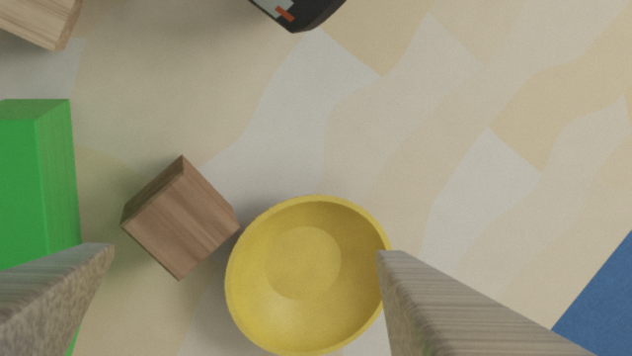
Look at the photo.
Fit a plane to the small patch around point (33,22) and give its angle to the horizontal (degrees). roughly 0 deg
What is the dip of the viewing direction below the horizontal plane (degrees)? roughly 70 deg
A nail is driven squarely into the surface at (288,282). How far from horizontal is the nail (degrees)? roughly 90 deg
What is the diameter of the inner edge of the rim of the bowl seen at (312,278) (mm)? roughly 77 mm
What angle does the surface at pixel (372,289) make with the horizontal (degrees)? roughly 53 deg
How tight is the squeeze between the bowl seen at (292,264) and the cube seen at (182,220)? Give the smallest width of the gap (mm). roughly 6 mm
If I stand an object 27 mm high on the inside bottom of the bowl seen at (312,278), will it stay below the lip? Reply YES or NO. NO
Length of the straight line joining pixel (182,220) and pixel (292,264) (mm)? roughly 72 mm
